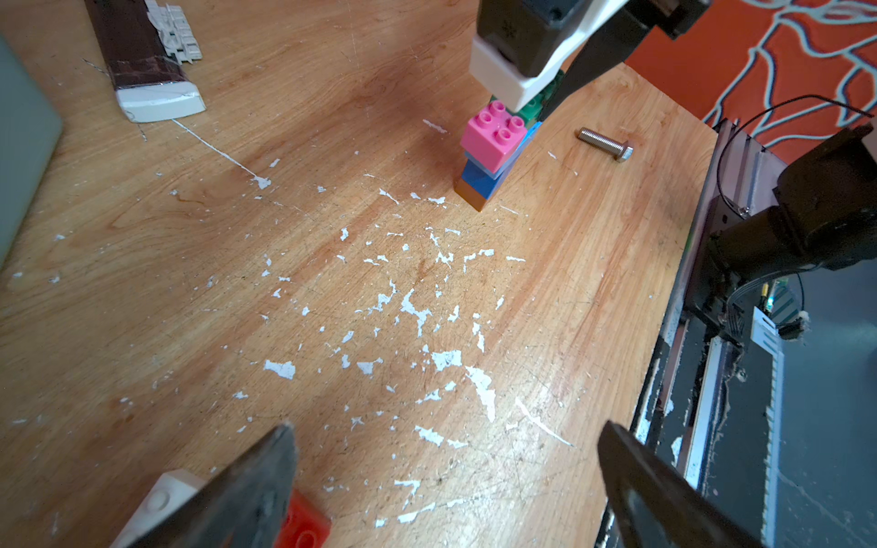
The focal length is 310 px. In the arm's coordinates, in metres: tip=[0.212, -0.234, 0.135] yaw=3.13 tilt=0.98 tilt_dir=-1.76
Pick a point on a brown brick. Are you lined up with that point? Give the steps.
Brown brick: pixel (469, 193)
Going straight down, the gripper lands at: (396, 439)
Offset right in the image ≈ 0.053 m
Offset up in the image ≈ 0.188 m
Image right, in the arm's axes = (cos(yaw), sin(yaw)) = (cos(3.13), sin(3.13)) = (-1.000, 0.012)
Image up, in the arm's axes = (-sin(yaw), cos(yaw)) = (-0.012, -1.000)
Move = offset right · image right + offset up · image up = 0.053 · (-1.000, 0.012) + 0.188 · (-0.012, -1.000) = (-0.055, -0.187) m
Target = tip + move = (0.212, -0.234) + (-0.055, -0.187) = (0.157, -0.421) m
Distance to move = √((-0.055)² + (-0.187)²) = 0.195 m
Lined up (within 0.02 m)? 0.195 ≥ 0.02, so no
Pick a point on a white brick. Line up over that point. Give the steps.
White brick: pixel (161, 498)
Going straight down, the gripper lands at: (396, 439)
Offset right in the image ≈ -0.113 m
Offset up in the image ≈ -0.022 m
Image right, in the arm's axes = (cos(yaw), sin(yaw)) = (cos(3.13), sin(3.13)) = (-1.000, 0.012)
Image up, in the arm's axes = (-sin(yaw), cos(yaw)) = (-0.012, -1.000)
Move = offset right · image right + offset up · image up = -0.113 · (-1.000, 0.012) + (-0.022) · (-0.012, -1.000) = (0.113, 0.021) m
Target = tip + move = (0.212, -0.234) + (0.113, 0.021) = (0.325, -0.213) m
Distance to move = √(0.113² + 0.021²) = 0.115 m
Already lined up (within 0.02 m)? 0.115 ≥ 0.02, so no
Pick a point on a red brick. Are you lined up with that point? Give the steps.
Red brick: pixel (304, 526)
Going straight down, the gripper lands at: (396, 439)
Offset right in the image ≈ -0.047 m
Offset up in the image ≈ -0.037 m
Image right, in the arm's axes = (cos(yaw), sin(yaw)) = (cos(3.13), sin(3.13)) = (-1.000, 0.012)
Image up, in the arm's axes = (-sin(yaw), cos(yaw)) = (-0.012, -1.000)
Move = offset right · image right + offset up · image up = -0.047 · (-1.000, 0.012) + (-0.037) · (-0.012, -1.000) = (0.047, 0.036) m
Target = tip + move = (0.212, -0.234) + (0.047, 0.036) = (0.259, -0.198) m
Distance to move = √(0.047² + 0.036²) = 0.059 m
Lined up (within 0.02 m)? 0.059 ≥ 0.02, so no
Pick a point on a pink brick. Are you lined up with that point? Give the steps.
Pink brick: pixel (493, 135)
Going straight down, the gripper lands at: (396, 439)
Offset right in the image ≈ 0.043 m
Offset up in the image ≈ 0.170 m
Image right, in the arm's axes = (cos(yaw), sin(yaw)) = (cos(3.13), sin(3.13)) = (-1.000, 0.012)
Image up, in the arm's axes = (-sin(yaw), cos(yaw)) = (-0.012, -1.000)
Move = offset right · image right + offset up · image up = 0.043 · (-1.000, 0.012) + 0.170 · (-0.012, -1.000) = (-0.045, -0.169) m
Target = tip + move = (0.212, -0.234) + (-0.045, -0.169) = (0.167, -0.403) m
Distance to move = √((-0.045)² + (-0.169)²) = 0.175 m
Lined up (within 0.02 m)? 0.175 ≥ 0.02, so no
